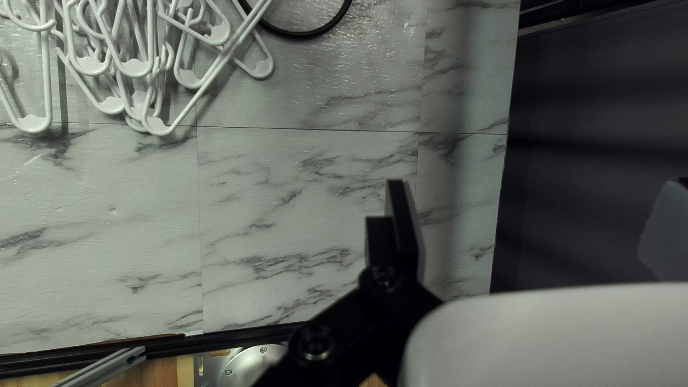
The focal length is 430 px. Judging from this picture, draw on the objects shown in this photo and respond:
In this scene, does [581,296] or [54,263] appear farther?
[54,263]

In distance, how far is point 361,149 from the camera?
62.1 centimetres

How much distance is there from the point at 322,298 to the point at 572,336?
1.952ft

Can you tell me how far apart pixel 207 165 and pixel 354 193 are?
0.679ft

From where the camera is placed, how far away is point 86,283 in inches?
21.04

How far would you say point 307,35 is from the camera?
1.847 feet

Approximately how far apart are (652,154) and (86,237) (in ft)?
2.438

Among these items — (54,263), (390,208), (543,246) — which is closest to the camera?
(390,208)

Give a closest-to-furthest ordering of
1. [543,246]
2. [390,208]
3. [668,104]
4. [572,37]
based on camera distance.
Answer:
[390,208] → [668,104] → [572,37] → [543,246]

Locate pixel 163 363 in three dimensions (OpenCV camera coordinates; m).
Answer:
(-0.245, 0.230, 0.587)

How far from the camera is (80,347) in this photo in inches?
21.52

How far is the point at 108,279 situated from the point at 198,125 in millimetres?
222

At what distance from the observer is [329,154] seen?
1.992ft

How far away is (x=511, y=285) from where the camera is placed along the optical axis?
0.872 meters

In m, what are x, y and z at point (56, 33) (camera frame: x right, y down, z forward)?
(-0.308, -0.171, 0.470)

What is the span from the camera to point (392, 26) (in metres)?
0.603

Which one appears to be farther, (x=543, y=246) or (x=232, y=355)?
(x=543, y=246)

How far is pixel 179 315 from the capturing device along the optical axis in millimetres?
579

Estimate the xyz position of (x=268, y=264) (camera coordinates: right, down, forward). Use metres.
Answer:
(-0.105, 0.099, 0.606)

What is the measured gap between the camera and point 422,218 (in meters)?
0.675

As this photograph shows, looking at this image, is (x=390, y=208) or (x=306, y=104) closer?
(x=390, y=208)

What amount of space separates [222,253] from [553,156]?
0.570 metres

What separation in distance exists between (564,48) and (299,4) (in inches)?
17.65
